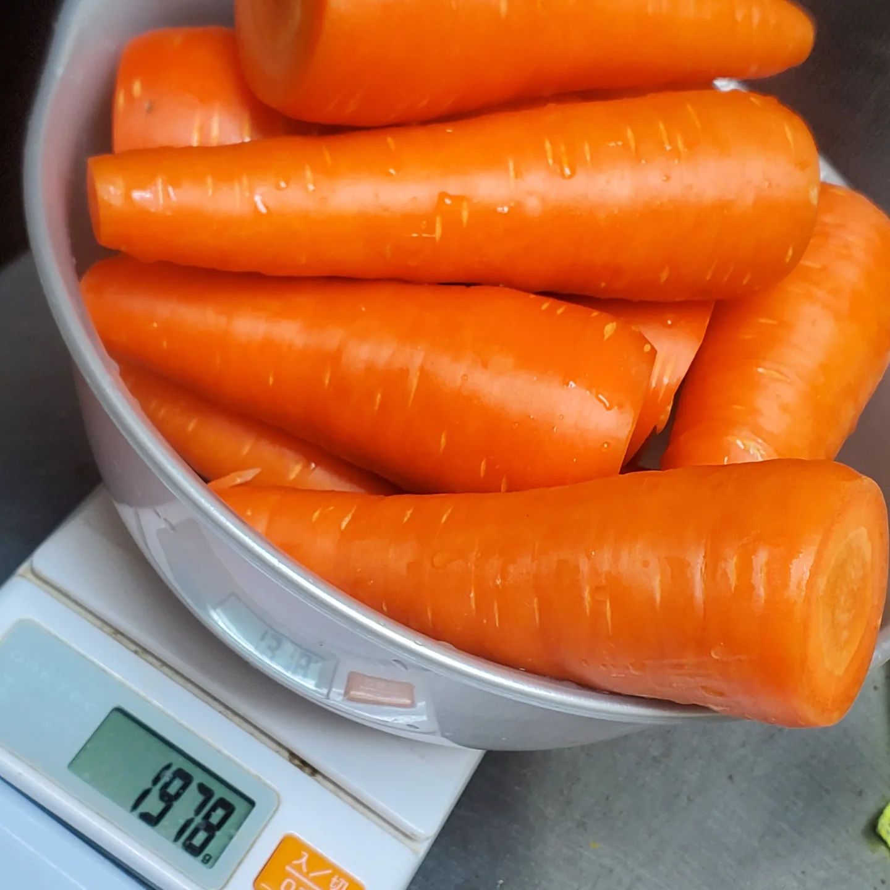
1. Depth estimate for the scale lcd display, please. (Unit: m) Tell me briefly.
0.341 m from the camera.
2. Judging from the image, how far is the point at x=332, y=222 from the scale lcd display seen at x=162, y=786? (Unit: m) Tell me briefly.
My estimate is 0.152 m.
3. Quick one: depth of the point at x=332, y=222? (Unit: m) Tell me briefly.
It's 0.336 m away.
4. How far into the scene is the point at x=513, y=372, counting from the camera? (Unit: m) Tell me briefly.
It's roughly 0.335 m from the lens.
5. What's the distance between the carrot seen at x=489, y=202 and the point at x=397, y=264? (Unit: m) Tell me briefly.
roughly 0.029 m
6. Camera-to-carrot seen at x=489, y=202 range? (Unit: m) Tell me briefly.
Looks like 0.343 m.
7. The point at x=164, y=233 — depth? (Unit: m) Tell me briefly.
Its depth is about 0.326 m.
8. So how far is the point at x=513, y=372 from the point at x=164, y=233? (Unit: m) Tell me briefly.
~0.094 m
